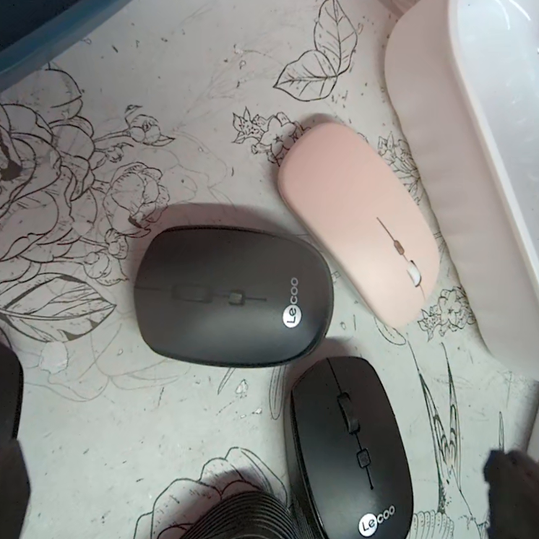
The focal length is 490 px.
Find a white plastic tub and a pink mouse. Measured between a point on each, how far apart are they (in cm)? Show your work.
White plastic tub: pixel (527, 78), depth ~ 33.5 cm
Pink mouse: pixel (349, 199), depth ~ 24.7 cm
Difference in the image plane ~ 16.1 cm
Depth difference = 33.5 - 24.7 = 8.8 cm
Total distance = sqrt(difference in the image plane**2 + depth difference**2) = sqrt(16.1**2 + 8.8**2) = 18.3 cm
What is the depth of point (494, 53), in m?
0.324
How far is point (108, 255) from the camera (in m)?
0.217
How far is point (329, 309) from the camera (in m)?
0.229
